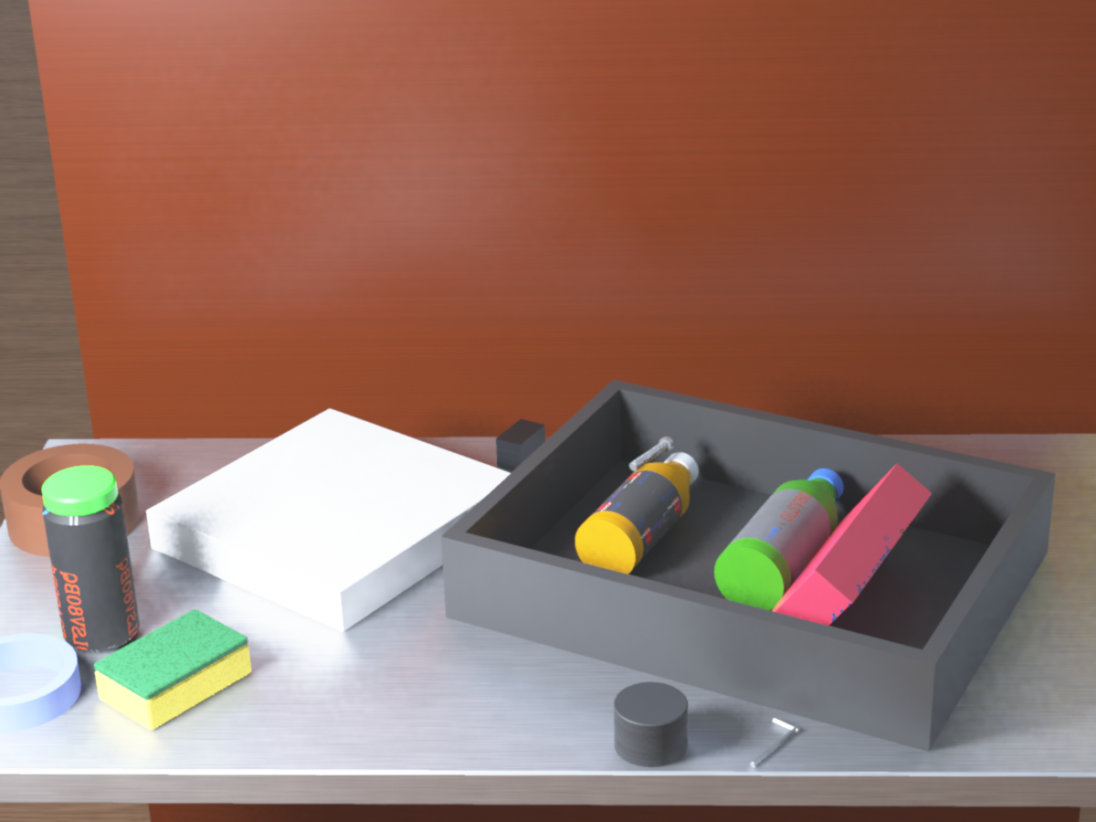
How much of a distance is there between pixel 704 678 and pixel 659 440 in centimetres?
28.8

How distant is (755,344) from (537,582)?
55.0 centimetres

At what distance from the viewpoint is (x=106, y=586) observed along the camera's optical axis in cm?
156.8

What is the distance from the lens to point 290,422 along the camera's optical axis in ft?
6.869

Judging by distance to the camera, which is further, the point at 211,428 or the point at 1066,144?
the point at 211,428

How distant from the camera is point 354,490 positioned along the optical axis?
1.735 m

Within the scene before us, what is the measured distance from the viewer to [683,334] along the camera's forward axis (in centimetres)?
202.9

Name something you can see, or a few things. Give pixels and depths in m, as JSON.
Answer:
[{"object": "box", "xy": [324, 516], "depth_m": 1.698}, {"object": "hex key", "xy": [779, 742], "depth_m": 1.464}]

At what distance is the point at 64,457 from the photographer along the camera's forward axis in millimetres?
1787

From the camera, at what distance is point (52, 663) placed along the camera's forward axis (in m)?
1.574

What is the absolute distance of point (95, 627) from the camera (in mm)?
1580

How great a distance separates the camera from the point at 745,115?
1.921m

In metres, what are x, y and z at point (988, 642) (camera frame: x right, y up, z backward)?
(0.336, -0.177, -1.557)

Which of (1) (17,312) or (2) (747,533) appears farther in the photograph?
(1) (17,312)

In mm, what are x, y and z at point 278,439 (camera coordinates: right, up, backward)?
(-241, -26, -1820)

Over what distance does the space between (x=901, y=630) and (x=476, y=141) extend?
654 mm

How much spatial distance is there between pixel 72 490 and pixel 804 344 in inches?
31.21

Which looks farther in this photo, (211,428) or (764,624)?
(211,428)
